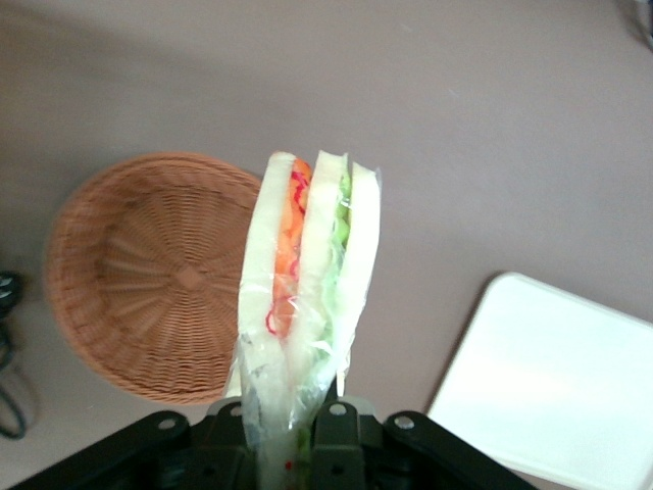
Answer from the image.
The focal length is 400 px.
Where in the image can you see the basket?
(143, 276)

Work out how far point (76, 44) is from the camera's viewpoint. Report lengths in m.
About 0.437 m

Give a pixel on the sandwich, and its distance along the optical axis in m.
(306, 296), 0.125 m

